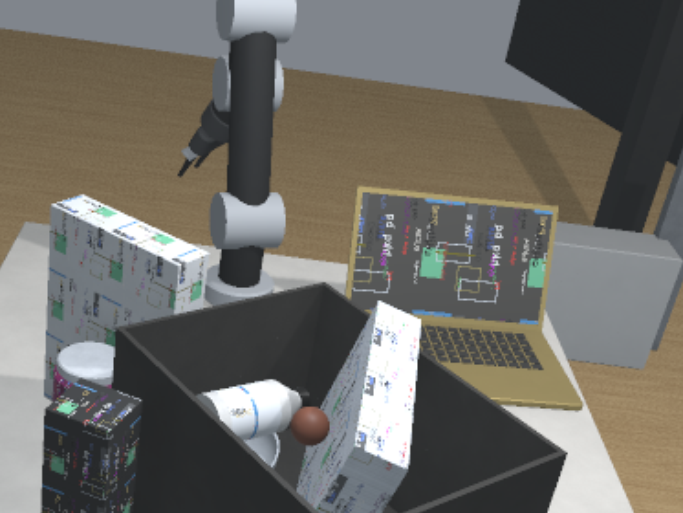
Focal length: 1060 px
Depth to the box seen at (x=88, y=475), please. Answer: Roughly 1.058 m.
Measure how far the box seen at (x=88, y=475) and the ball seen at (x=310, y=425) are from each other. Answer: Roughly 0.238 m.
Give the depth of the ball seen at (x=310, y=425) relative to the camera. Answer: Roughly 1.123 m.
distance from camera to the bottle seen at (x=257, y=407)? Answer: Roughly 1.206 m.
